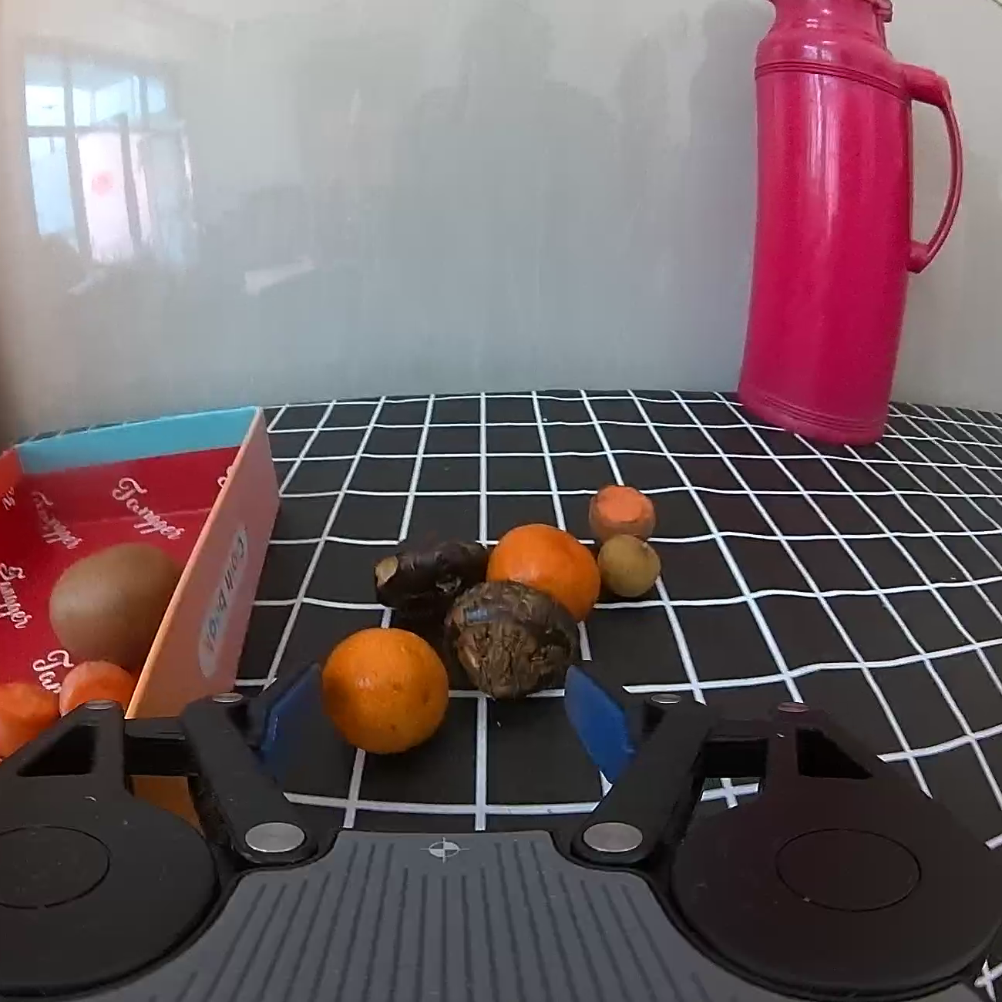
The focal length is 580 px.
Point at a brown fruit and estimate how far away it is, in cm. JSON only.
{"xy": [108, 603], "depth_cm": 18.2}
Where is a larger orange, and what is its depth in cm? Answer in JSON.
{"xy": [382, 680], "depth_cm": 16.0}
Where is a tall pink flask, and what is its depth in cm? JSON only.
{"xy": [836, 252], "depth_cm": 29.4}
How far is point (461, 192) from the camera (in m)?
0.39
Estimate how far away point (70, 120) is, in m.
0.34
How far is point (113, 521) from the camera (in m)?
0.30
